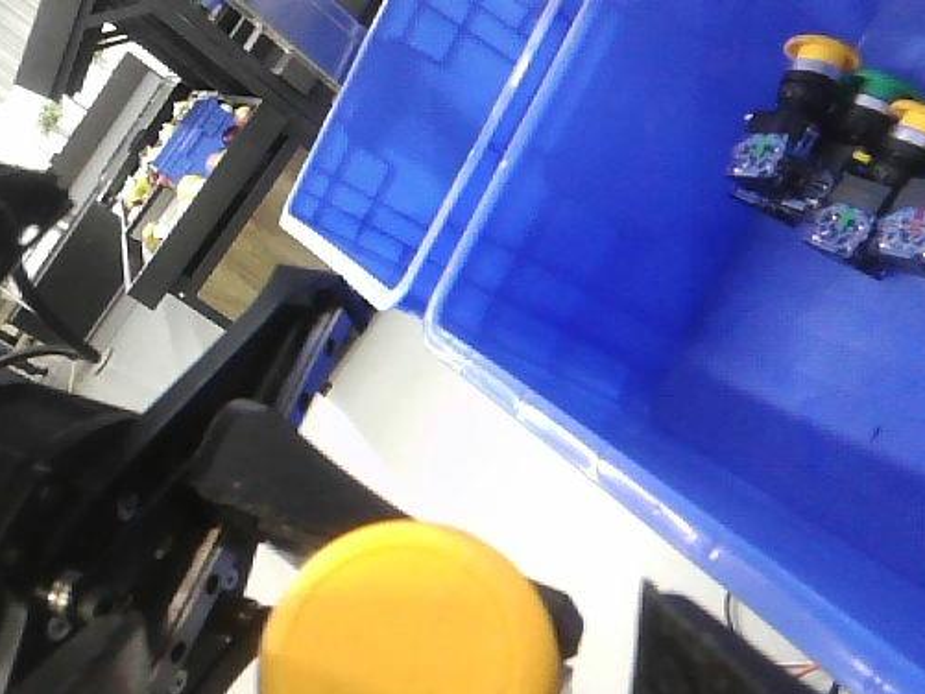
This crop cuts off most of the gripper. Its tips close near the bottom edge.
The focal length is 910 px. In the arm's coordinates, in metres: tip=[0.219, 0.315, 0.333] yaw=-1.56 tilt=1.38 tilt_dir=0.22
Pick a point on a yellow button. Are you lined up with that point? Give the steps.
Yellow button: at (408, 654)
Spot straight below the gripper: (396, 671)
Offset right in the image ≈ 0.006 m
Offset up in the image ≈ -0.003 m
Image right, in the arm's axes = (cos(yaw), sin(yaw)) = (cos(-1.56), sin(-1.56)) = (0.011, -1.000)
Image up, in the arm's axes = (-sin(yaw), cos(yaw)) = (1.000, 0.011)
Move = offset right × image right + offset up × image up = 0.006 × (0.011, -1.000) + (-0.003) × (1.000, 0.011) = (-0.003, -0.006) m
Target = tip + move = (0.219, 0.315) + (-0.003, -0.006) = (0.216, 0.309) m
Length of the move = √((-0.003)² + (-0.006)²) = 0.007 m
Lined up (within 0.02 m)? 0.007 < 0.02, so yes
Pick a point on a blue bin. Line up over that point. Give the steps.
Blue bin: at (767, 397)
Spot straight below the gripper: (396, 671)
Offset right in the image ≈ -0.002 m
Offset up in the image ≈ 0.330 m
Image right, in the arm's axes = (cos(yaw), sin(yaw)) = (cos(-1.56), sin(-1.56)) = (0.011, -1.000)
Image up, in the arm's axes = (-sin(yaw), cos(yaw)) = (1.000, 0.011)
Move = offset right × image right + offset up × image up = -0.002 × (0.011, -1.000) + 0.330 × (1.000, 0.011) = (0.330, 0.006) m
Target = tip + move = (0.219, 0.315) + (0.330, 0.006) = (0.549, 0.321) m
Length of the move = √(0.330² + 0.006²) = 0.330 m
Lined up before moving (within 0.02 m)? 0.330 ≥ 0.02, so no
